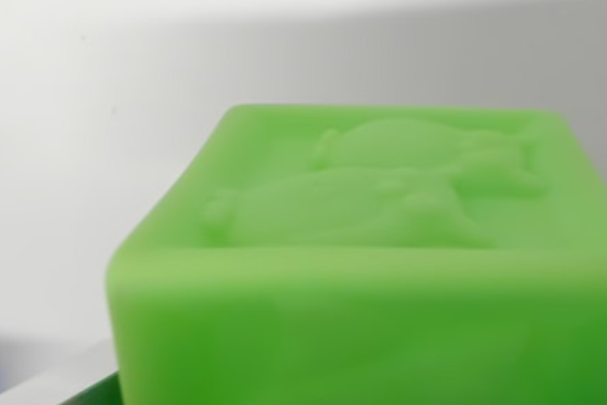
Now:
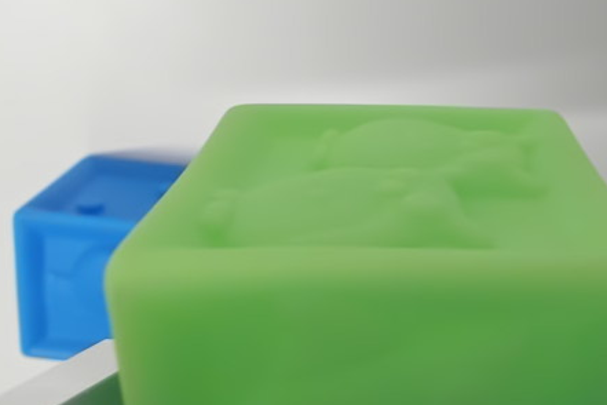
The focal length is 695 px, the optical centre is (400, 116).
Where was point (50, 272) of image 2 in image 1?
out of view
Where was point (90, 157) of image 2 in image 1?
out of view
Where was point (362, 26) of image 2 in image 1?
[143, 187]
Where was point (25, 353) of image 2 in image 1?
out of view
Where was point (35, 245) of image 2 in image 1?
out of view
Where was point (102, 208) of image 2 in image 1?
out of view
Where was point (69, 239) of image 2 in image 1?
out of view
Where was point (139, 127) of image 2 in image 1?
out of view
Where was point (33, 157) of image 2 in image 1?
out of view
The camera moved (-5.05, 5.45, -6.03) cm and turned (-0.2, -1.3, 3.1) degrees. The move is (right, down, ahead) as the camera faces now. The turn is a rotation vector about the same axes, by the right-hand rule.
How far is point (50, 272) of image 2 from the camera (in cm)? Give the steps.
In image 1: out of view, so can't triangulate
Depth by eye ≈ 23.1 cm
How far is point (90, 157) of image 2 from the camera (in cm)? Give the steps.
In image 1: out of view, so can't triangulate
Depth by eye ≈ 26.7 cm
